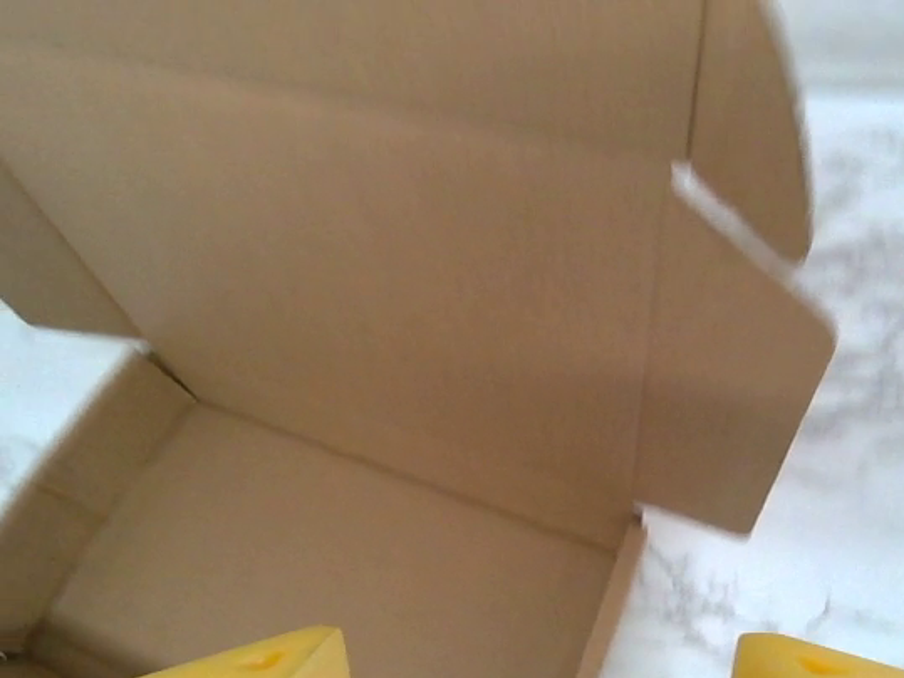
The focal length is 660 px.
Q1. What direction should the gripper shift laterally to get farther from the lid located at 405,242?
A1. right

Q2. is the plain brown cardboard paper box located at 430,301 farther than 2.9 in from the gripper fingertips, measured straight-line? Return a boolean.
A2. true

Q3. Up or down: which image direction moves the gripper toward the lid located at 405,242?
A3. up

